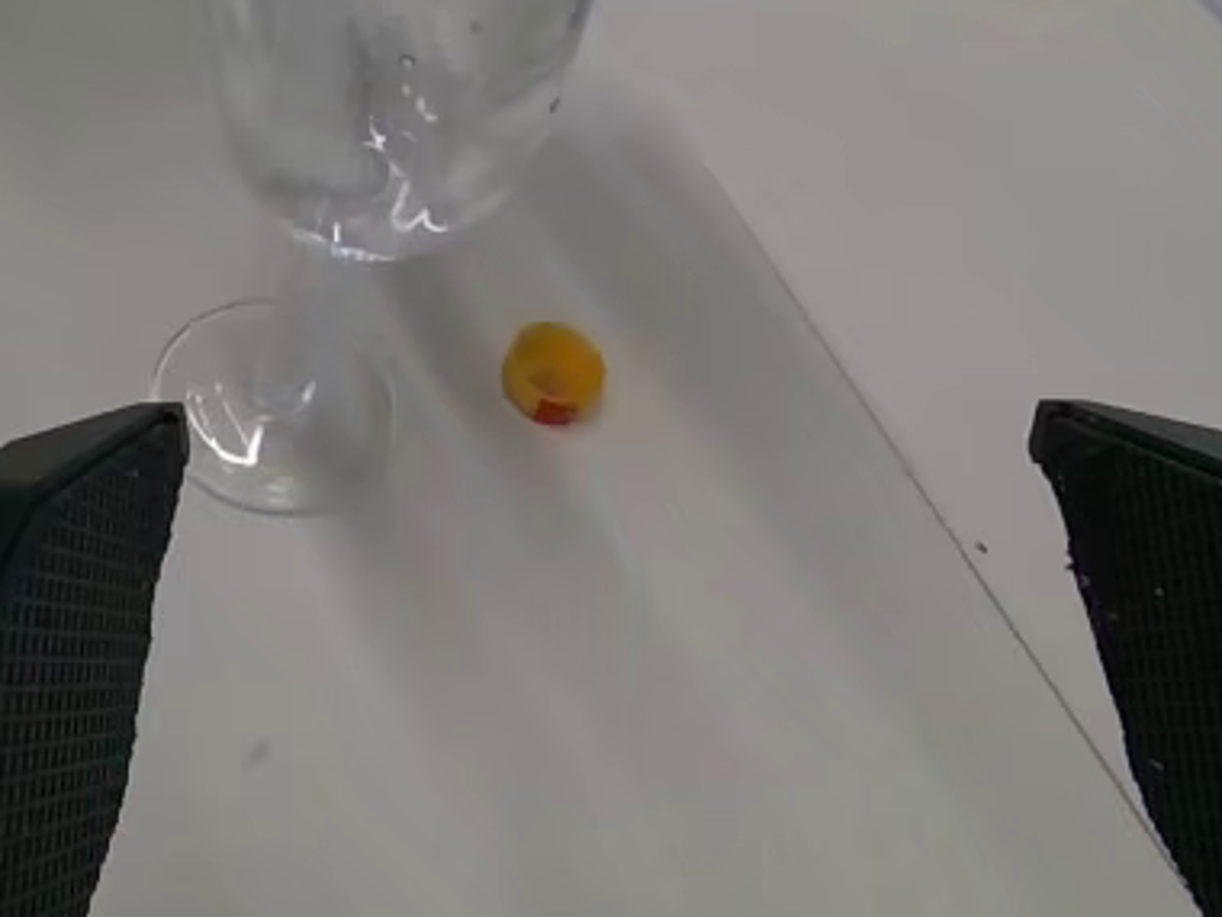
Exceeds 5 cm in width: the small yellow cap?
no
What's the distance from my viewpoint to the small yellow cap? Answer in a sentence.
The depth is 37.0 cm.
